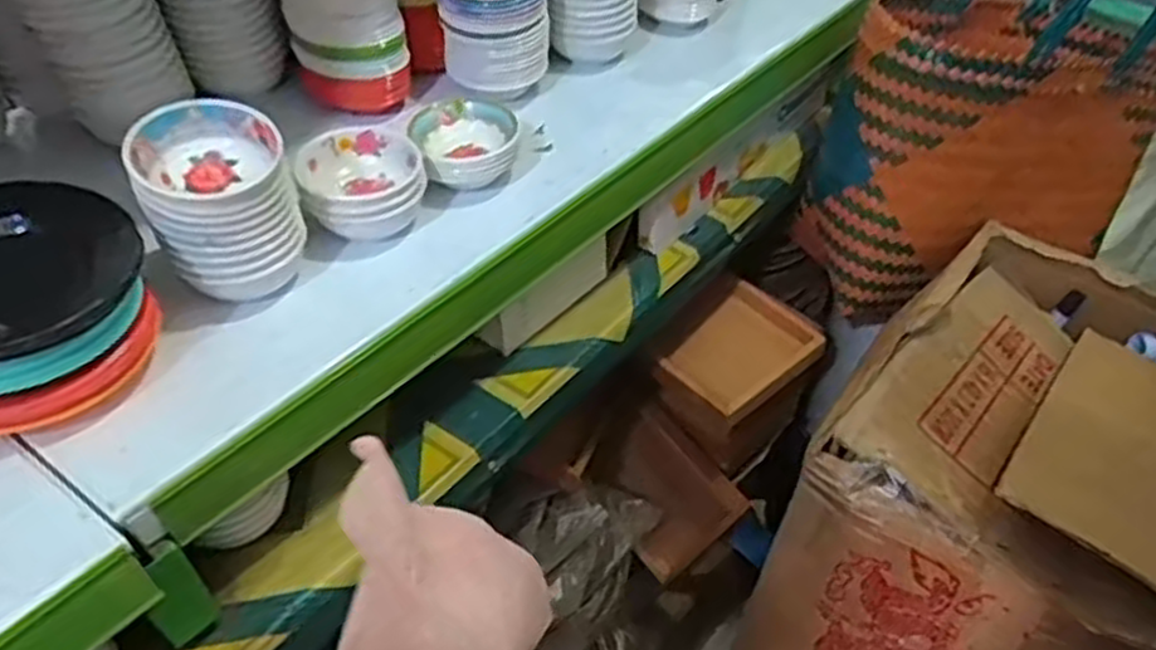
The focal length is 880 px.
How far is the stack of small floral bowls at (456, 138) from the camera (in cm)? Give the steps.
Edges: (407, 133), (519, 133)
True span ≈ 8.9 cm
Span in pixels = 519 - 407 = 112 px
Distance from the camera = focal length · true span / span in pixels = 880 · 8.9 / 112 = 69.9 cm
